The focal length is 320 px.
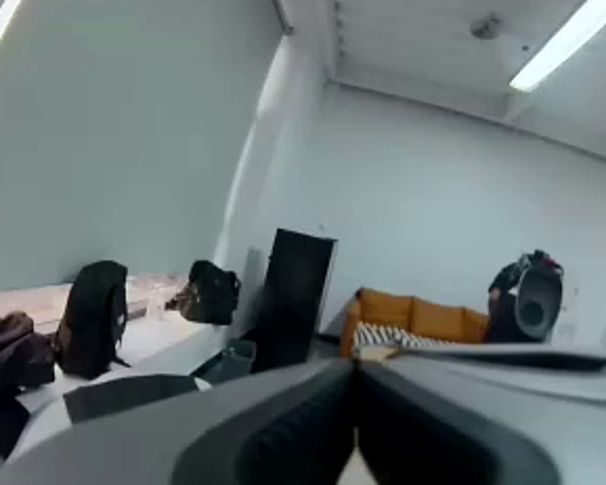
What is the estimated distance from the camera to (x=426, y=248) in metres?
3.028

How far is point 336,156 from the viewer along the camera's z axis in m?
3.168

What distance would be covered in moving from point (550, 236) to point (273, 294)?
9.754ft

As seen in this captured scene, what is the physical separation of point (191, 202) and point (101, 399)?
117.4 centimetres

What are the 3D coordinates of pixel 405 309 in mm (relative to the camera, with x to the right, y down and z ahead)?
(976, 666, 2929)

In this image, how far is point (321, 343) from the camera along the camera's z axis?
10.329 feet

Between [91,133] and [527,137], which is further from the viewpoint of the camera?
[527,137]

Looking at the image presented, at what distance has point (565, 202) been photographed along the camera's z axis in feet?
9.136

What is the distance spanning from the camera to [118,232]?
1.265 metres

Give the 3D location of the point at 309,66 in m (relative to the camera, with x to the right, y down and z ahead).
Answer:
(0.022, -1.467, 2.389)

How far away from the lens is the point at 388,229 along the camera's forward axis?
3085mm

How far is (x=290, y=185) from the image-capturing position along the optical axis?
2898mm

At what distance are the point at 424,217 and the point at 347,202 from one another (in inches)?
31.96

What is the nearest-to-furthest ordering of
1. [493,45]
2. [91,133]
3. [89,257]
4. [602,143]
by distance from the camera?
1. [91,133]
2. [89,257]
3. [493,45]
4. [602,143]

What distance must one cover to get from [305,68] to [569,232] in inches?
128.99

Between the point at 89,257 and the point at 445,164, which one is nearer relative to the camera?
the point at 89,257

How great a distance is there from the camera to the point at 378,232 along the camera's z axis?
310.1 cm

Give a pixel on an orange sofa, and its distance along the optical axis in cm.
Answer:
(416, 315), 287.1 cm
